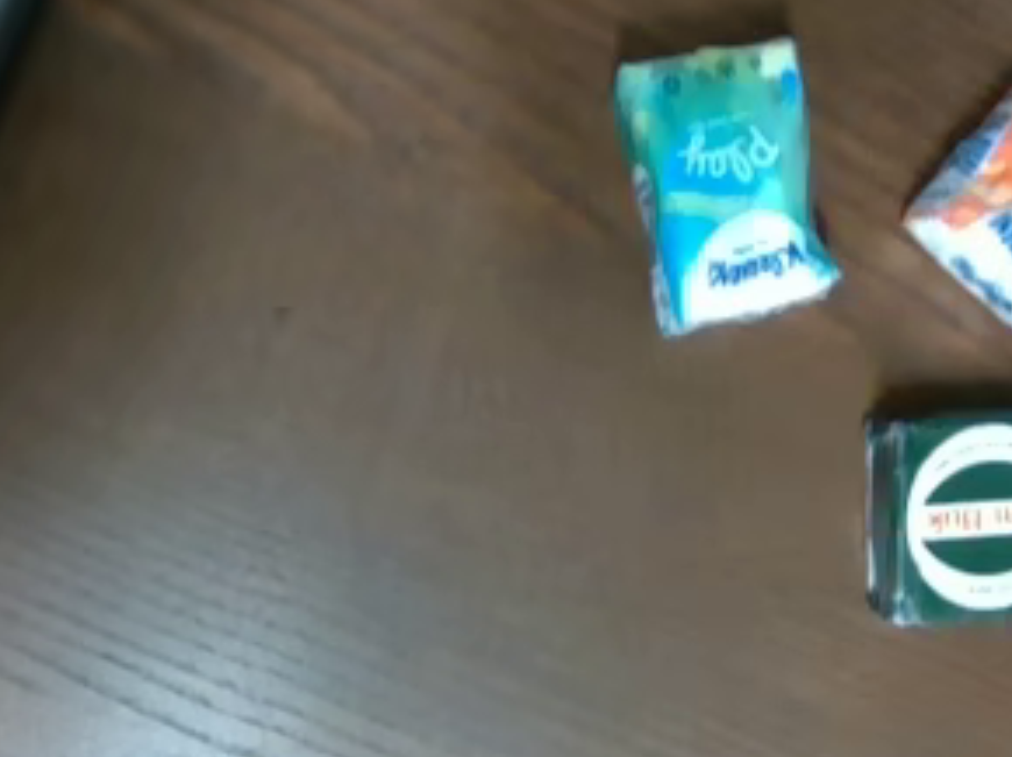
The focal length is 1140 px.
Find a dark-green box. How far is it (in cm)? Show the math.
Location: (971, 472)
Endpoints: (973, 413), (978, 619)
Size in pixels = sqrt((978 - 973)^2 + (619 - 413)^2) = 206 px
True size: about 6.2 cm
Depth = focal length * true size / size in pixels = 1140 * 6.2 / 206 = 34.3 cm
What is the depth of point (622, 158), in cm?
34.0
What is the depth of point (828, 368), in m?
0.36
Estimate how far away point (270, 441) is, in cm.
32.7
